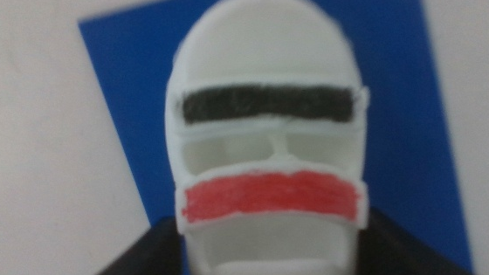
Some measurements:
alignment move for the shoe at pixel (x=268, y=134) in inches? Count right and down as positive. -0.1, -1.5
